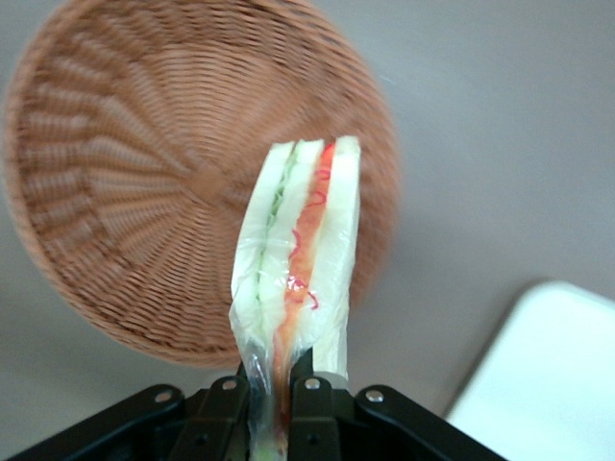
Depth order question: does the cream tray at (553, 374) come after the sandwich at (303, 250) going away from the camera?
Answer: yes
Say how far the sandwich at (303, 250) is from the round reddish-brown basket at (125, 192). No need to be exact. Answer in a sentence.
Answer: The actual distance between the sandwich at (303, 250) and the round reddish-brown basket at (125, 192) is close to 9 in.
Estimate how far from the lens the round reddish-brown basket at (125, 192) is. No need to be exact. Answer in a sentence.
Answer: The round reddish-brown basket at (125, 192) sits 13 in from the camera.
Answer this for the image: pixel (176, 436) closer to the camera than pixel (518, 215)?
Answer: yes
